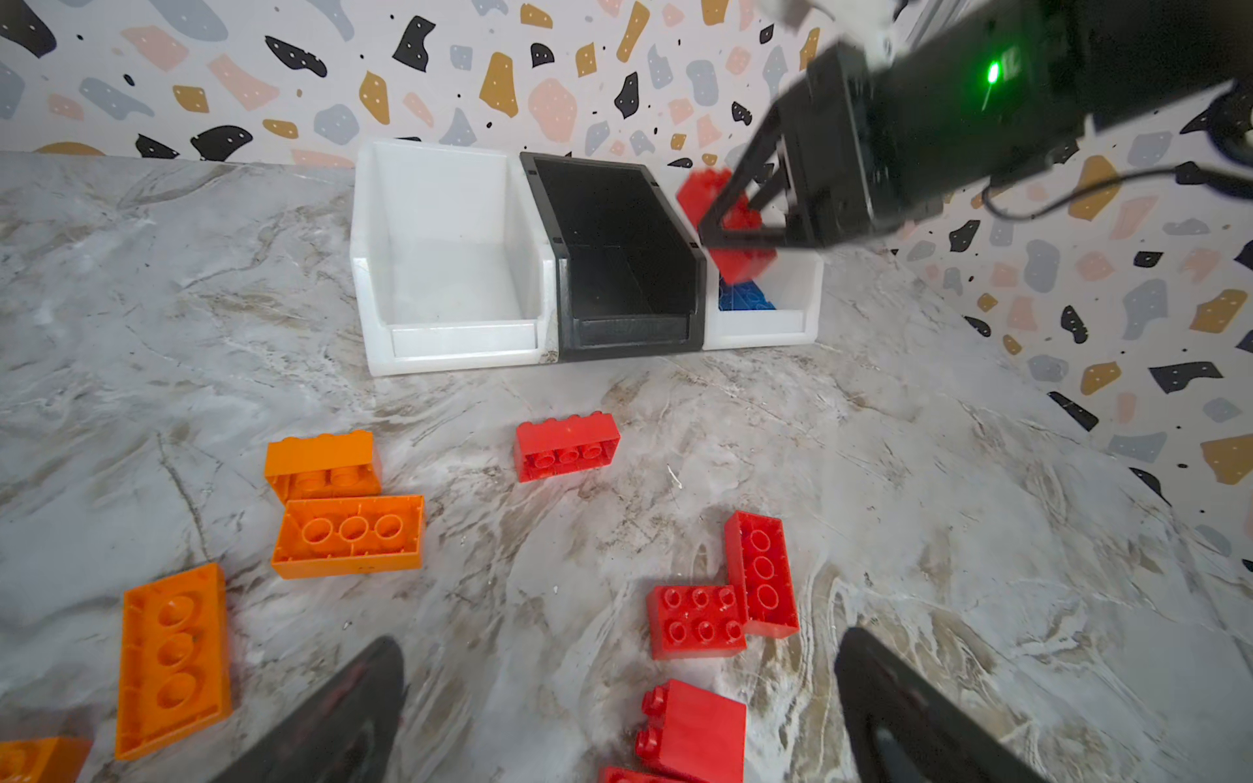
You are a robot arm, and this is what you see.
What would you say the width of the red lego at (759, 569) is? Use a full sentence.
Side to side, the width of the red lego at (759, 569) is about 1.5 in.
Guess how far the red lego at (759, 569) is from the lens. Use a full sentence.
In this image, the depth of the red lego at (759, 569) is roughly 10.6 in.
